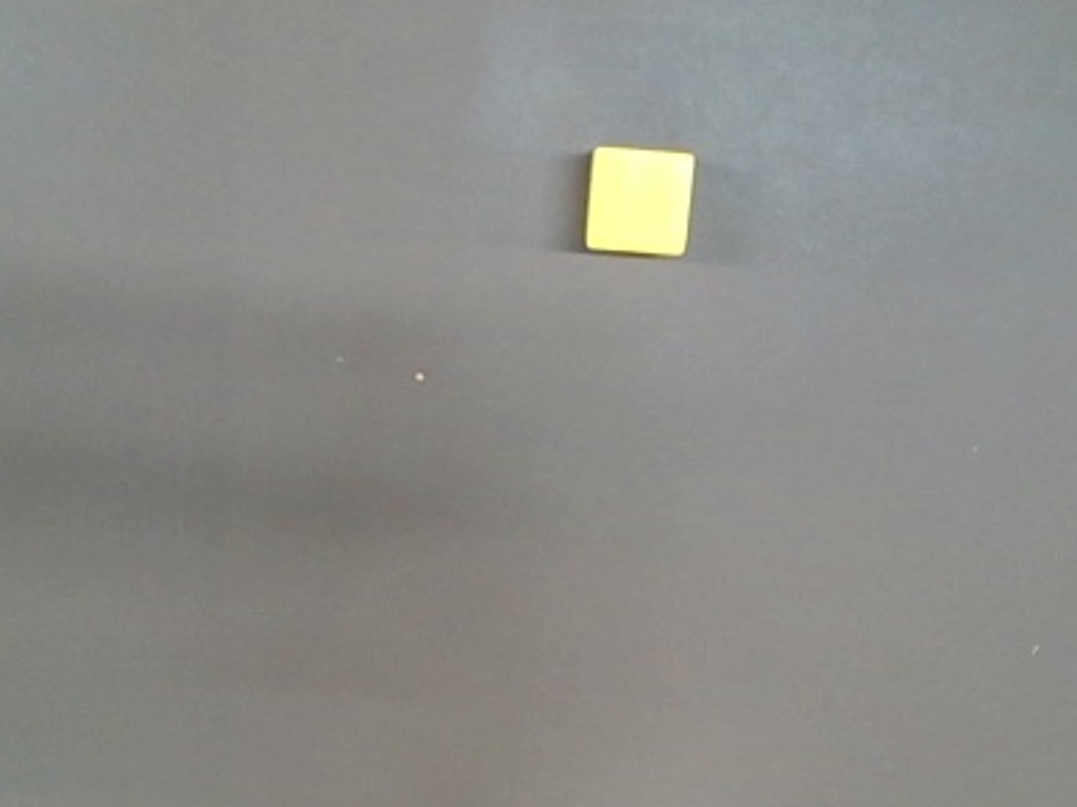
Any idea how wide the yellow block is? 5.0 cm
